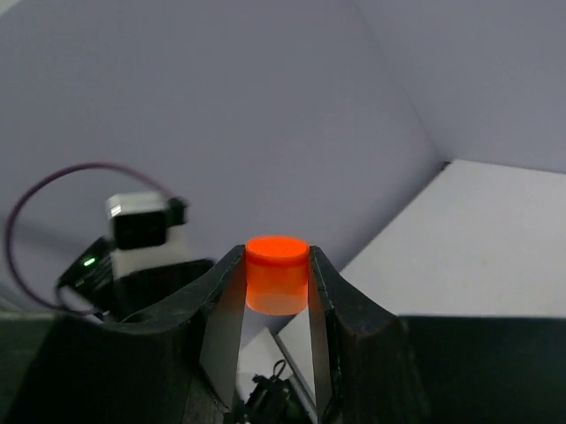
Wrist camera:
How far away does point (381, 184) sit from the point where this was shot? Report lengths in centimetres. Roughly 98.2 centimetres.
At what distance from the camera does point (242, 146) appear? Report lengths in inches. The depth is 31.7 inches.
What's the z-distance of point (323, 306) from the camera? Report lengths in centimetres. Maybe 8.4 centimetres.
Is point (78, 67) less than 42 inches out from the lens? yes
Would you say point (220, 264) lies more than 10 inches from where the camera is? no
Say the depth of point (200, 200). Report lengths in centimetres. It's 79.7 centimetres away.
